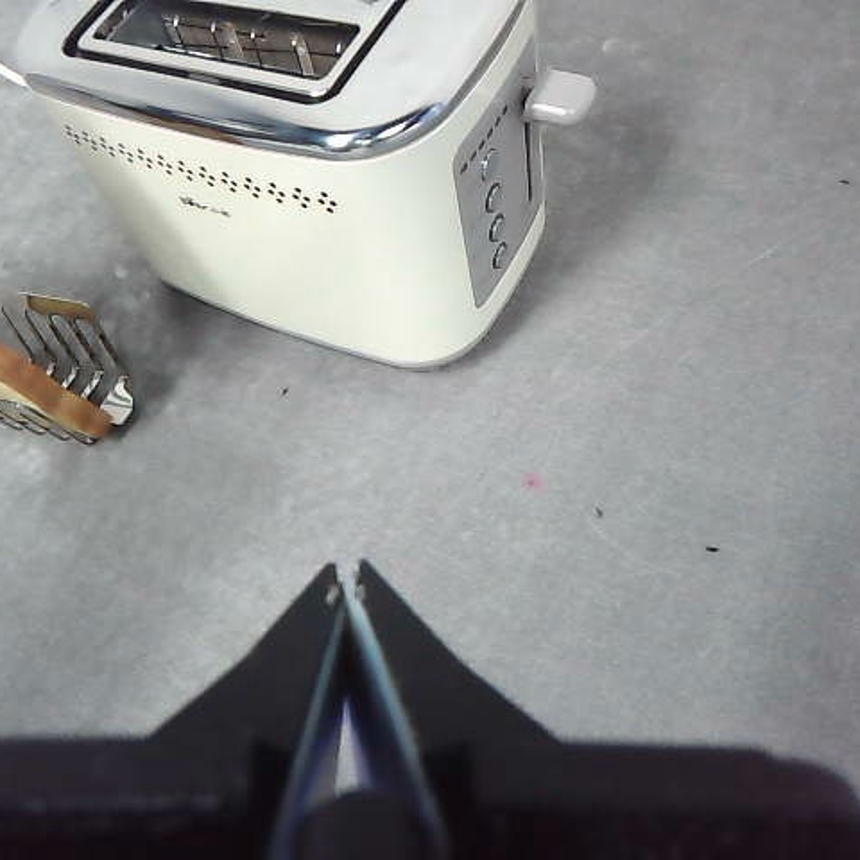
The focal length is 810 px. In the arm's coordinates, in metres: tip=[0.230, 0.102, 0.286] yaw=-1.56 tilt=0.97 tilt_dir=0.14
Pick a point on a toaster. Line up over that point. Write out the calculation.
Toaster: at (300, 180)
Spot straight below the gripper: (462, 845)
Error right in the picture ≈ -0.040 m
Error up in the picture ≈ 0.232 m
Picture right, in the arm's axes = (cos(yaw), sin(yaw)) = (cos(-1.56), sin(-1.56)) = (0.011, -1.000)
Picture up, in the arm's axes = (-sin(yaw), cos(yaw)) = (1.000, 0.011)
Move = error right × picture right + error up × picture up = -0.040 × (0.011, -1.000) + 0.232 × (1.000, 0.011) = (0.232, 0.043) m
Target = tip + move = (0.230, 0.102) + (0.232, 0.043) = (0.462, 0.145) m
Length of the move = √(0.232² + 0.043²) = 0.236 m
Lined up to begin with (within 0.02 m)? 0.236 ≥ 0.02, so no
